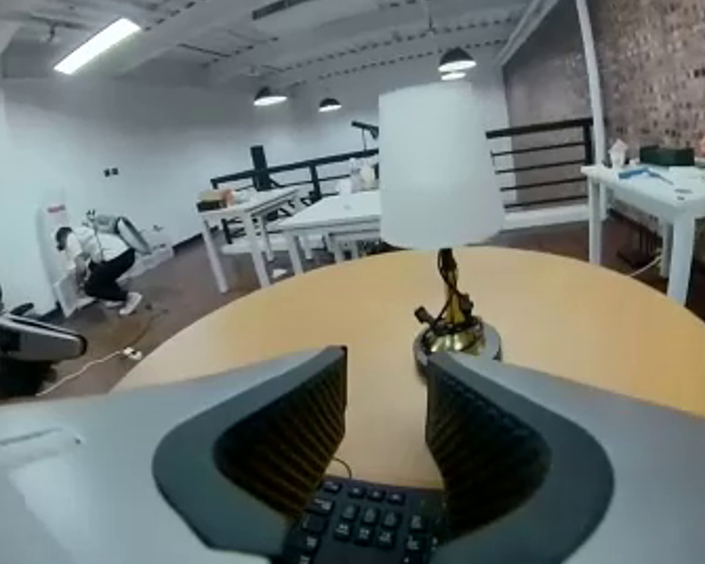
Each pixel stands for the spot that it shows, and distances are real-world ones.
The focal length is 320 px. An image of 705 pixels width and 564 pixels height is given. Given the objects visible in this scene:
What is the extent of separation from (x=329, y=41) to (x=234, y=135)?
253.4cm

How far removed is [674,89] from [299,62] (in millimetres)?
4801

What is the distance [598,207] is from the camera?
1.338 metres

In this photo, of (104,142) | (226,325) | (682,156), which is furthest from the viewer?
(104,142)

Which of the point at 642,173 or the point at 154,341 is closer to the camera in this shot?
the point at 642,173

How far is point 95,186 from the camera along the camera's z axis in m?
3.296

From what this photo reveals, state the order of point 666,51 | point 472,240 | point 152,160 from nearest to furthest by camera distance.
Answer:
point 472,240 → point 666,51 → point 152,160

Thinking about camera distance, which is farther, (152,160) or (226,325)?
(152,160)

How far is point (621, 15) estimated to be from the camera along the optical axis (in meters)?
1.236

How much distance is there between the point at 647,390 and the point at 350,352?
432 mm

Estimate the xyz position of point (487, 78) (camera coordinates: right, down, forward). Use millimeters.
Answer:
(2166, -3199, 4090)

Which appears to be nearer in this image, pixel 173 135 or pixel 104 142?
pixel 104 142

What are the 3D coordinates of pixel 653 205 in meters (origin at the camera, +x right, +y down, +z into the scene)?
(1.036, -0.199, 0.797)

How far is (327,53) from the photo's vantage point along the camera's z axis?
13.115 feet

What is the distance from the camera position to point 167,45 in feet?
8.835

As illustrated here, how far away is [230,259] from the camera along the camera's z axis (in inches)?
143.79

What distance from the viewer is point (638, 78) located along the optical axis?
53.91 inches

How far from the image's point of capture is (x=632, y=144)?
1.715 metres

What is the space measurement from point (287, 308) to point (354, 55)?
4672mm

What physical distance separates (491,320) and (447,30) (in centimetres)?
494.9

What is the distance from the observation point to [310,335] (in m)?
0.630

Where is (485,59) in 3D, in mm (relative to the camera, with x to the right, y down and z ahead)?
(2121, -3493, 3958)

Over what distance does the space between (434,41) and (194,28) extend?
325.4 cm
